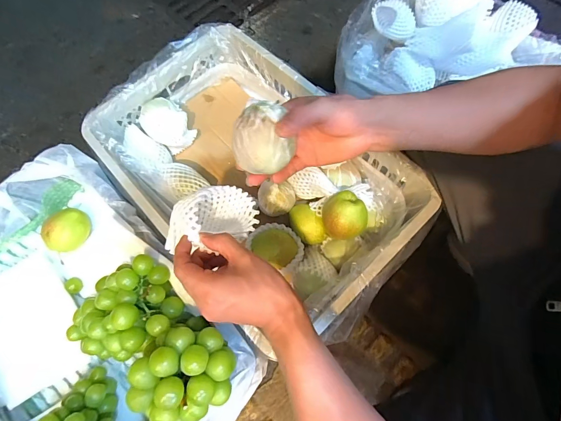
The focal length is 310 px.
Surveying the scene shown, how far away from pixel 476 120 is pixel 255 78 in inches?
17.58

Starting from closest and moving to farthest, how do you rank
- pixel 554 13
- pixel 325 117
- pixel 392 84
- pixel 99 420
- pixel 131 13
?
pixel 325 117
pixel 99 420
pixel 392 84
pixel 554 13
pixel 131 13

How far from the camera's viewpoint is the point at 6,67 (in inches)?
47.70

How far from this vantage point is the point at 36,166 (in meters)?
0.52

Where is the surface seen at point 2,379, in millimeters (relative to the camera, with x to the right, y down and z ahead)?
(-426, 260, 480)

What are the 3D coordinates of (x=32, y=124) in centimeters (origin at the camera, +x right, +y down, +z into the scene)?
(-84.7, -29.4, 107.0)

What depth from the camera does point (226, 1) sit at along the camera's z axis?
1.29 metres

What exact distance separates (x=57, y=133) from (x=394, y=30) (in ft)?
3.52

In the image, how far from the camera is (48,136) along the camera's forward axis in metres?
1.04

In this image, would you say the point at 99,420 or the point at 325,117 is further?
the point at 99,420

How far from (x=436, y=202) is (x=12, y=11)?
174.6 centimetres

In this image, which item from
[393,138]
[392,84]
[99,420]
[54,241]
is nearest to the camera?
[393,138]

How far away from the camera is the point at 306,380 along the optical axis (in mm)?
285

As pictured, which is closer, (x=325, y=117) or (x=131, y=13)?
(x=325, y=117)

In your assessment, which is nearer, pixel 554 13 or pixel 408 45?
pixel 408 45

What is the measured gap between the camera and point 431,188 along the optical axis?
1.577ft

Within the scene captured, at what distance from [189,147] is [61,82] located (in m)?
0.89

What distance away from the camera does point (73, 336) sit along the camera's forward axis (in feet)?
1.57

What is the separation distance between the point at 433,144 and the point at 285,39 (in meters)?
1.03

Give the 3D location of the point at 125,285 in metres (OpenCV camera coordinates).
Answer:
(-0.201, 0.097, 0.407)

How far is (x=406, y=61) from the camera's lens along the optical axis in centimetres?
59.6

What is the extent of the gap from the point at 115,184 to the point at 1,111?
101.5 cm

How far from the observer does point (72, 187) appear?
1.948ft
